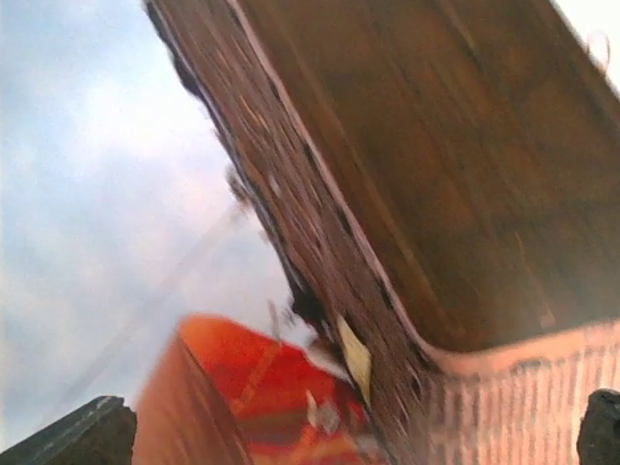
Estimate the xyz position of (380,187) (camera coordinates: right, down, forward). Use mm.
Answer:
(17, -11, 125)

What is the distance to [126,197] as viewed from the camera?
13.5cm

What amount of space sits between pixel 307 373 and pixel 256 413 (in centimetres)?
1.7

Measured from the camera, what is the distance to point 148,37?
5.29 inches

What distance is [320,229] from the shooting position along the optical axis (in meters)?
0.130

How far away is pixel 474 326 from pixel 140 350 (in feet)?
0.278

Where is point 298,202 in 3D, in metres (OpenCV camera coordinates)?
(-0.003, -0.007, 0.131)

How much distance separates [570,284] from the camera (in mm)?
120

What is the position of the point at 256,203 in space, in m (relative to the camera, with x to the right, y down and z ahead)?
(-0.013, -0.007, 0.132)

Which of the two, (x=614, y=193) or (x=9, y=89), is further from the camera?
(x=9, y=89)

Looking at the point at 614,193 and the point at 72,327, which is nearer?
the point at 614,193

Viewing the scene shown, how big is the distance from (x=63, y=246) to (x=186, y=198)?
35 millimetres

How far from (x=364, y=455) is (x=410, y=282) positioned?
4.6 cm

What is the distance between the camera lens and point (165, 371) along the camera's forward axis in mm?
136

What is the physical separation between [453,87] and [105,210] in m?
0.092

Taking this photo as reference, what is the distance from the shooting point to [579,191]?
0.120m

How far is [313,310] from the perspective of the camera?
130 millimetres

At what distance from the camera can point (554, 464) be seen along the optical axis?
0.400ft

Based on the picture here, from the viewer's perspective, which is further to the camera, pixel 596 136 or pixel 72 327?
pixel 72 327

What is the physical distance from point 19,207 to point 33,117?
2.3 centimetres

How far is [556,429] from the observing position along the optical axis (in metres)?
0.122
